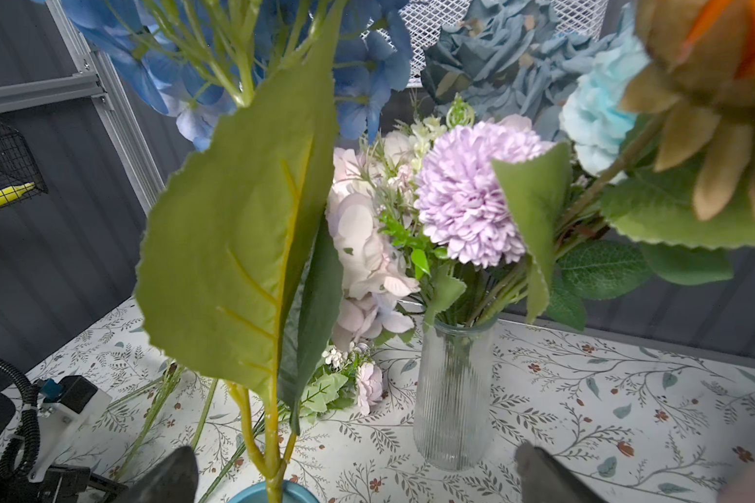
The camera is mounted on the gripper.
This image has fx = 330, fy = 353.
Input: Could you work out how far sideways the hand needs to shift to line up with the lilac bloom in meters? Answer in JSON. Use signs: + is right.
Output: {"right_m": 0.042}
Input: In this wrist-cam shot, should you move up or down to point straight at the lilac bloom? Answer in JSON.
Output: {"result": "up"}
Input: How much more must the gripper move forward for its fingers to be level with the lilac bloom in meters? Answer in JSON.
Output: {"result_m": 0.075}
